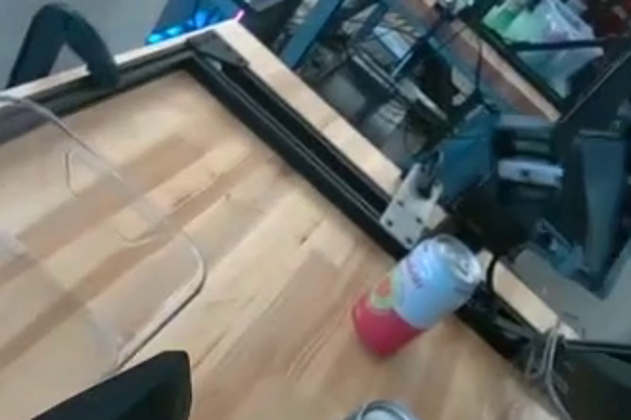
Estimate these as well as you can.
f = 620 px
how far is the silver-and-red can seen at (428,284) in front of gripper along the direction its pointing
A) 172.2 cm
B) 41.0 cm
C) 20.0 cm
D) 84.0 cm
B
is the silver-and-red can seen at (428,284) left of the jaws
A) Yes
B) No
B
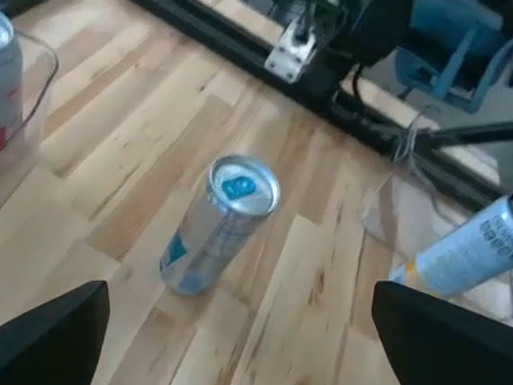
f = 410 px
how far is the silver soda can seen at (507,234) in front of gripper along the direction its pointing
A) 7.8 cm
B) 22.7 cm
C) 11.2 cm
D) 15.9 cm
B
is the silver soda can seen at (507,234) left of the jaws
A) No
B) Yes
A
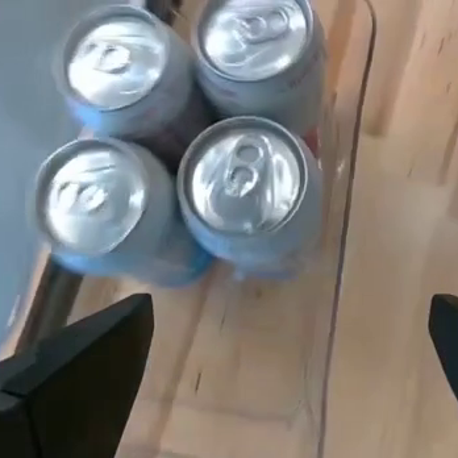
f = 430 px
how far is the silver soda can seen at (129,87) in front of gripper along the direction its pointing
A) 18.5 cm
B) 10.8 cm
B
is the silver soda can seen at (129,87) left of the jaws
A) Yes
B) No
A
